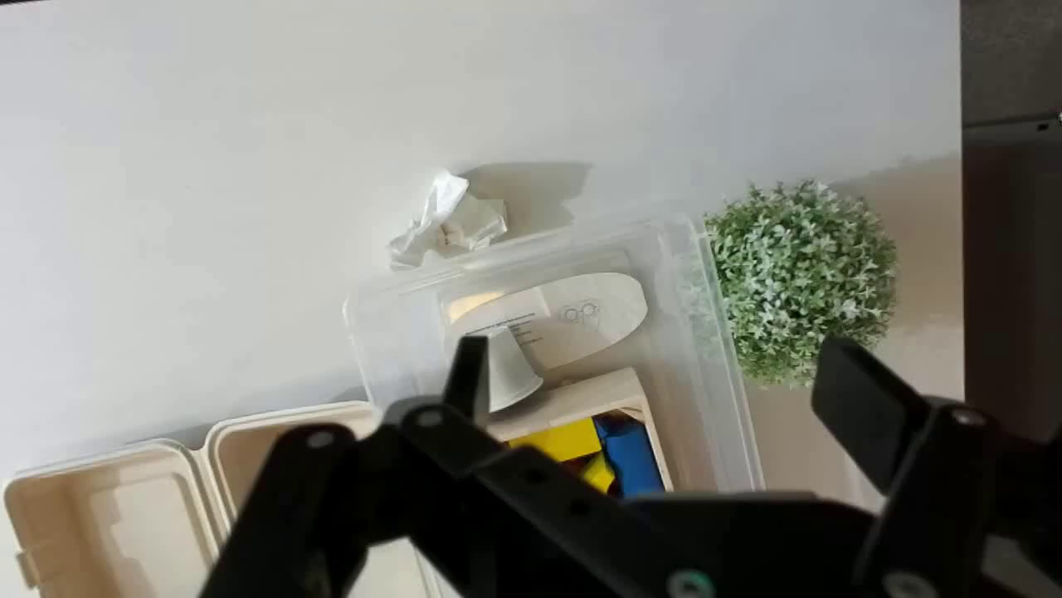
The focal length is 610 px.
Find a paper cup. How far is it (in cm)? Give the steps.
Pixel: (514, 379)
Opposite edges: (510, 330), (517, 401)
Size in pixels = √((517 − 510)² + (401 − 330)²) = 71 px
Physical size ≈ 4.8 cm
Distance = focal length × physical size ÷ size in pixels = 610 × 4.8 ÷ 71 = 41.2 cm
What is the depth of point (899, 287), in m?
0.440
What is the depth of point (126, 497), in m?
0.471
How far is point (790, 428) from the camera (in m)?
0.457
